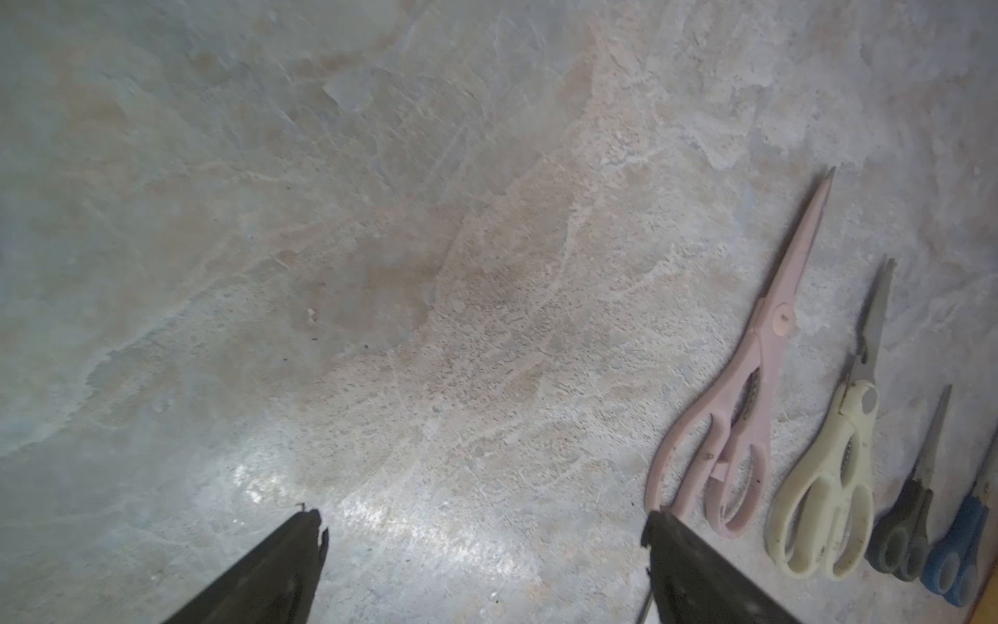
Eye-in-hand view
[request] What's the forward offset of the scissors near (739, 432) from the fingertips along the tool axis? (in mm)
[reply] about 82 mm
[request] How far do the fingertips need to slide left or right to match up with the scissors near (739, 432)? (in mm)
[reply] right: 137 mm
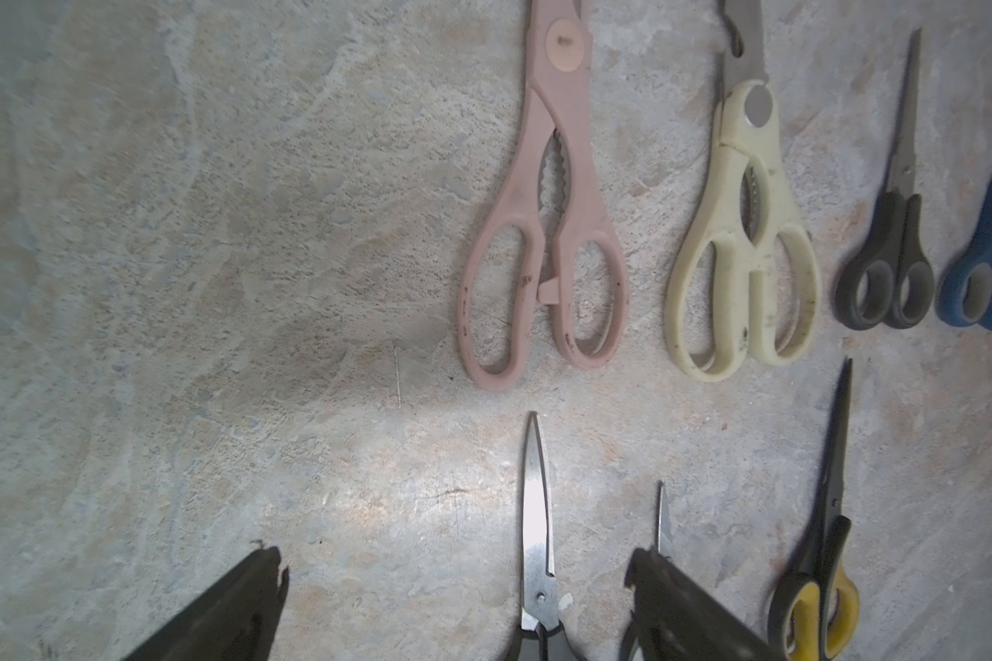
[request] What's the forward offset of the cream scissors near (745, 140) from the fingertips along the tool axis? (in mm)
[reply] about 116 mm
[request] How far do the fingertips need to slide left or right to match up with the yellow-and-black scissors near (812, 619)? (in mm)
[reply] right: 204 mm
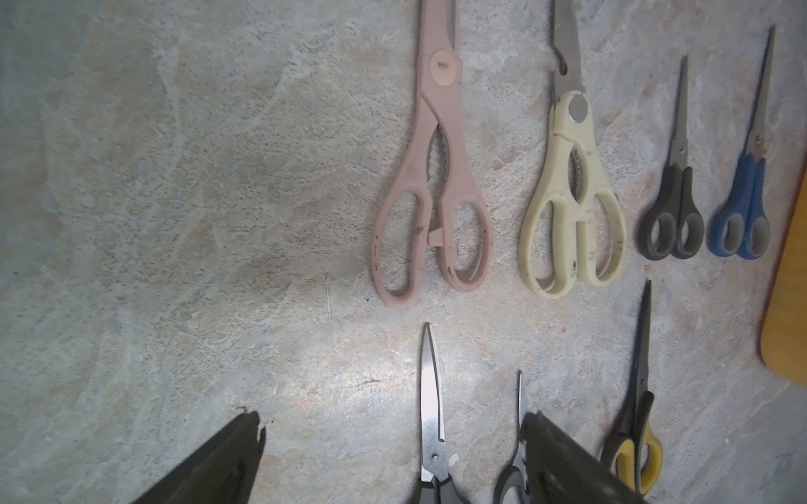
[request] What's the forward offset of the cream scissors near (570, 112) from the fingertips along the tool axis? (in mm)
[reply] about 127 mm
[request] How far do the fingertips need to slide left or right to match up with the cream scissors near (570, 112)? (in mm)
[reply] right: 106 mm
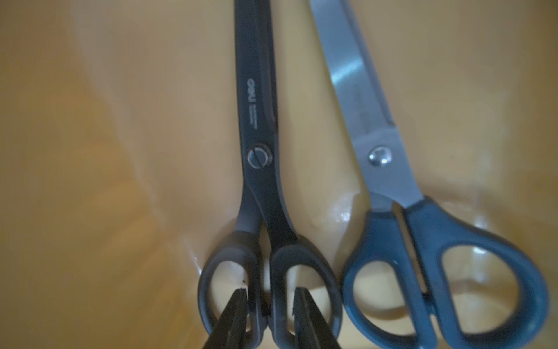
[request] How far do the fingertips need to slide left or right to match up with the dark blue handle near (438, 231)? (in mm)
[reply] right: 65 mm
